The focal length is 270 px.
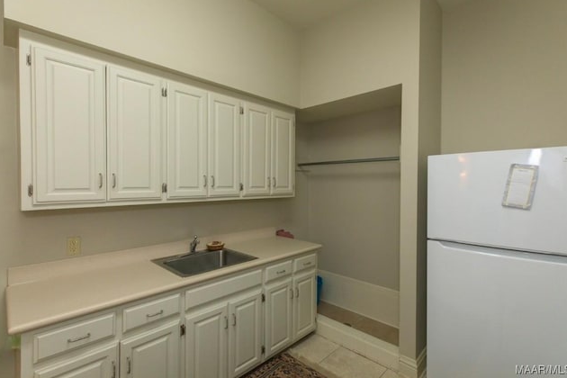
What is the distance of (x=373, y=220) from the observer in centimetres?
311

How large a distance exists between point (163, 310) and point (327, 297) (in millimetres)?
2422

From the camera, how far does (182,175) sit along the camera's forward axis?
79.6 inches

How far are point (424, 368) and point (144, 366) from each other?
2083 mm

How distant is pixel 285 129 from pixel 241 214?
995 millimetres

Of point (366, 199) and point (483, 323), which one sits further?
point (366, 199)

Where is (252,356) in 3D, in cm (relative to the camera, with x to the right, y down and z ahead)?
(-24, 128, 207)

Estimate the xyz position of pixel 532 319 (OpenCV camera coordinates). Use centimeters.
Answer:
(135, 71, 146)

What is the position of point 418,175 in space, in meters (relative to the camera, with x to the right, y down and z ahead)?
(1.07, -0.10, 2.12)

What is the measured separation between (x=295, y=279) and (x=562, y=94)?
2.50 m

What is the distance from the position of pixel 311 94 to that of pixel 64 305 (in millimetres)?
2521

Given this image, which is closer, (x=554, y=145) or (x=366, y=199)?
(x=554, y=145)

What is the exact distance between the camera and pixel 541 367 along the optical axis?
1.43 meters

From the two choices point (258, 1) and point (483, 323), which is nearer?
point (483, 323)

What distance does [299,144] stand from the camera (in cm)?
358

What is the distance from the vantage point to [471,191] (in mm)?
1664

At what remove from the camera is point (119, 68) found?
1.72 m

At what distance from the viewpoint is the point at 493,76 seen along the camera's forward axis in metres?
2.27

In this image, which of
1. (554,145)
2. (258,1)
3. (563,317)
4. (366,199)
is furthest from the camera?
(366,199)

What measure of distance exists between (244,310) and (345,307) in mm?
1763

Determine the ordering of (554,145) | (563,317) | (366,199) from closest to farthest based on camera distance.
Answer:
1. (563,317)
2. (554,145)
3. (366,199)

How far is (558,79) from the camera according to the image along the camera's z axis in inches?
78.6

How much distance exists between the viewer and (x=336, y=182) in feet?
11.3
